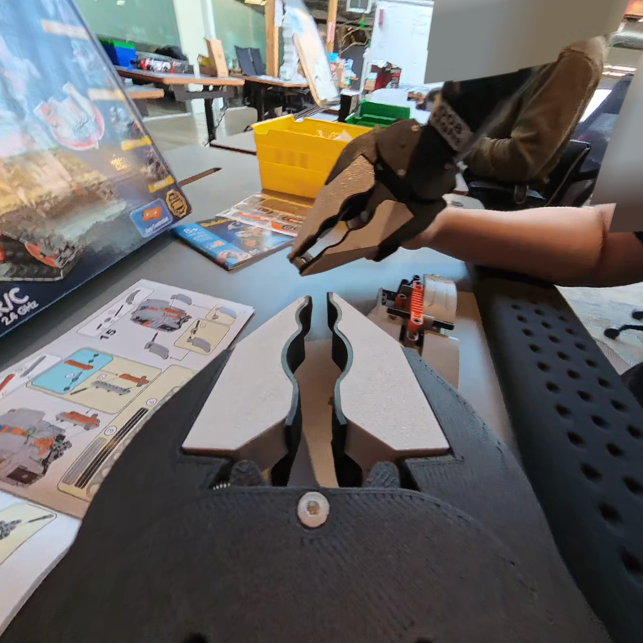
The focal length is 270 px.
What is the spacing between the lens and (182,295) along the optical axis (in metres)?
0.27

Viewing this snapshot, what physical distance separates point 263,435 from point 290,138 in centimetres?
51.7

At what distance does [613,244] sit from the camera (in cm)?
29.9

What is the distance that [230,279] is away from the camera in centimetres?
30.2

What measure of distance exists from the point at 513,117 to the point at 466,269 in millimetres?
845

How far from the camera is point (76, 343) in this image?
21.4 cm

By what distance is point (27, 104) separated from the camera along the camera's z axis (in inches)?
8.31

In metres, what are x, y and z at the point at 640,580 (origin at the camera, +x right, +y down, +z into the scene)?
(0.152, 0.124, 0.129)

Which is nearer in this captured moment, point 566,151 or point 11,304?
point 11,304

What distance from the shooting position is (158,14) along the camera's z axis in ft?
12.99

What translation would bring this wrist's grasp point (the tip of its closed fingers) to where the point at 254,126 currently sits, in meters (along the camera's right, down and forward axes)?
(-0.115, -0.321, 0.312)

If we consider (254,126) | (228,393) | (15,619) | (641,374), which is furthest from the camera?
(254,126)

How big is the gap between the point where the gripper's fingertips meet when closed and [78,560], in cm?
12.7

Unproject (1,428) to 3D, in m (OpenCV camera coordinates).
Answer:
(-0.186, 0.062, 0.157)

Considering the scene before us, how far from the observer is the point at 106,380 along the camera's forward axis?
0.623 ft

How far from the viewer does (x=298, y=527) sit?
0.05 m

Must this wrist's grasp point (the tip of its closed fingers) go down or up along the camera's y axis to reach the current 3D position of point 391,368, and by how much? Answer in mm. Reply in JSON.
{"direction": "down", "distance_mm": 30}

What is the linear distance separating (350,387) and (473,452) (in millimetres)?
34

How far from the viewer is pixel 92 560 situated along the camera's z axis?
0.05 meters

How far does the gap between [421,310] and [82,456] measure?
22.7 centimetres

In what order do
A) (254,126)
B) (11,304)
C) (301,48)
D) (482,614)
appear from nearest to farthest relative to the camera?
(482,614) → (11,304) → (254,126) → (301,48)

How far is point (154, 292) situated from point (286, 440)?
10.13 inches

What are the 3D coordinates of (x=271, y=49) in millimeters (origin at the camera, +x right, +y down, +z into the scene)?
(-902, -4940, 4892)

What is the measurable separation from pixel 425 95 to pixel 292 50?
2867 millimetres

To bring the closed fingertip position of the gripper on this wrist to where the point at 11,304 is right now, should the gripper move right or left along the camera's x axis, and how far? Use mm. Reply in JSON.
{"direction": "left", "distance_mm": 220}

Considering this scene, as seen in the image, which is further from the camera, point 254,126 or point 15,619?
point 254,126

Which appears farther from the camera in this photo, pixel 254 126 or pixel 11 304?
pixel 254 126
